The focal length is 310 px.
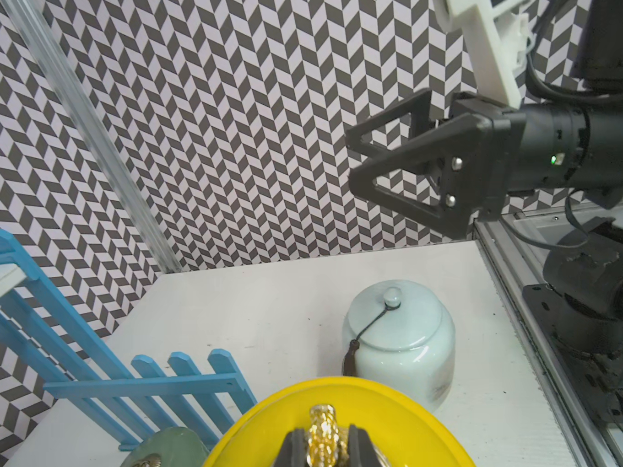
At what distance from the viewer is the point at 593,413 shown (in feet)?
0.98

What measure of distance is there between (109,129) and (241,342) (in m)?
0.50

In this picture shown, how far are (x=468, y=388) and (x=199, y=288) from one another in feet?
1.69

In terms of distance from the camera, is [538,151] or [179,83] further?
[179,83]

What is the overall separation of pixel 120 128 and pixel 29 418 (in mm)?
510

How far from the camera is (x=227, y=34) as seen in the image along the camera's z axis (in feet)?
1.75

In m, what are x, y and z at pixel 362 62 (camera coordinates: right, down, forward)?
(0.084, -0.261, 0.529)

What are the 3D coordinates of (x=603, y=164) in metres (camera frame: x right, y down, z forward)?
(0.196, -0.043, 0.214)

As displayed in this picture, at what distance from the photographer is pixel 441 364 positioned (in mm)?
295

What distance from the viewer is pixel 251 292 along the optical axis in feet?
1.95

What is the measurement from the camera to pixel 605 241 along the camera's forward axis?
0.30m

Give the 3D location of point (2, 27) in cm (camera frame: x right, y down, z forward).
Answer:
(-48.8, -30.3, 50.6)

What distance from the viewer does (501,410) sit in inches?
12.89

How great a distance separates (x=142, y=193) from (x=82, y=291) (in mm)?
240

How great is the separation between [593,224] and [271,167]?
502 mm

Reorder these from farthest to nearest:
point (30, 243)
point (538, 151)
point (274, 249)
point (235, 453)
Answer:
point (274, 249) > point (30, 243) > point (538, 151) > point (235, 453)

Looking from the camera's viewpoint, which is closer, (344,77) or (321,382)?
(321,382)

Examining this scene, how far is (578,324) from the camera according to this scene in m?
0.34

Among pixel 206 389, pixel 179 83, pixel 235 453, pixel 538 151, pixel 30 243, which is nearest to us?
pixel 235 453

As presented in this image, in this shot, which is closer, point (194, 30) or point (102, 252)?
point (194, 30)

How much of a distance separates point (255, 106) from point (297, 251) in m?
0.31

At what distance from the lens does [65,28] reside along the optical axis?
56.2 centimetres

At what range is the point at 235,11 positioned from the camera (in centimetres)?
51.6
